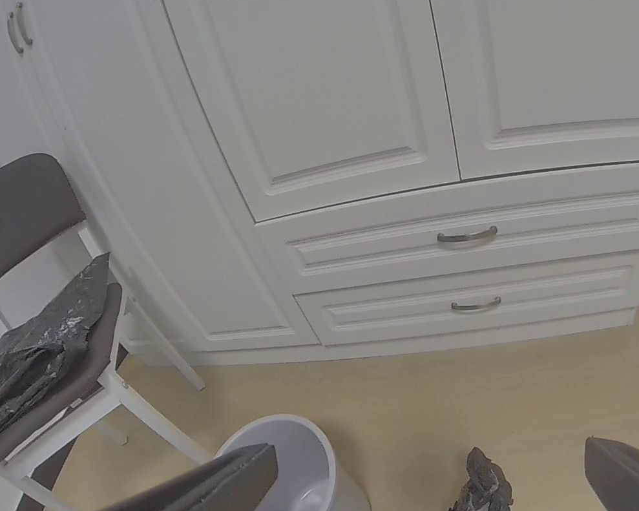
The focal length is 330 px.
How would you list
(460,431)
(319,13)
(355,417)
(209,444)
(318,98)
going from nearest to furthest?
(319,13)
(318,98)
(460,431)
(355,417)
(209,444)

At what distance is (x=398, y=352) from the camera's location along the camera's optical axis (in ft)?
2.682

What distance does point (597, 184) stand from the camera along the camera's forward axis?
419 mm

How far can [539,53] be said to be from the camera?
36.6cm

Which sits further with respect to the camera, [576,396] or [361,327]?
[361,327]

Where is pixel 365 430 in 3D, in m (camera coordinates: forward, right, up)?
(0.691, 0.087, -0.391)

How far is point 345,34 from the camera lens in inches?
17.43

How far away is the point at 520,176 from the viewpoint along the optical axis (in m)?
0.467

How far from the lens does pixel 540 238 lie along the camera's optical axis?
0.510m

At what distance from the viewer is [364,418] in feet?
2.351

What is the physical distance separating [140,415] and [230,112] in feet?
1.798

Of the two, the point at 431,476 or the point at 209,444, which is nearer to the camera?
the point at 431,476

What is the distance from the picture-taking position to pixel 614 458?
2.09 inches

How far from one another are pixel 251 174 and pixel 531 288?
59.3cm

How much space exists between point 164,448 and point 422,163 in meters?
1.005

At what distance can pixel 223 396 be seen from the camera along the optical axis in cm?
96.2

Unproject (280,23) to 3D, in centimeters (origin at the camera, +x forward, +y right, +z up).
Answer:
(45.9, -7.7, 34.1)

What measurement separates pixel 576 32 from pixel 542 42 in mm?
54

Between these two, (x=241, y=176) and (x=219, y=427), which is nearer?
(x=241, y=176)

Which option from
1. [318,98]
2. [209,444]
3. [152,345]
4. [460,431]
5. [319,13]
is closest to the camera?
[319,13]

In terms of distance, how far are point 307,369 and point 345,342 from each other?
0.531ft

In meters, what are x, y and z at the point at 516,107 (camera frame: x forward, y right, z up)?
(0.420, 0.280, 0.231)

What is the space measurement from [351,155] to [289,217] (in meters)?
0.172
